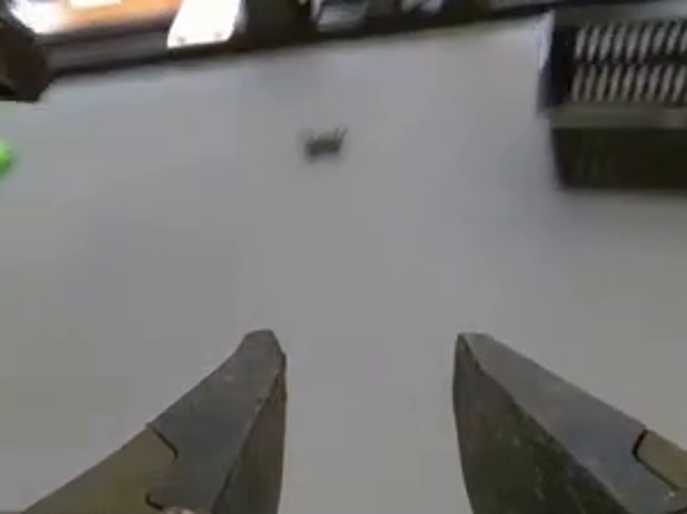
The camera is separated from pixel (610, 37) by 44 centimeters.
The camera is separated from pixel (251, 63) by 55 centimeters.
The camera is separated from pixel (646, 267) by 35 centimeters.
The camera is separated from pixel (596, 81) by 45 centimeters.
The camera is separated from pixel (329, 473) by 29 centimeters.
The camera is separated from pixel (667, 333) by 32 centimeters.
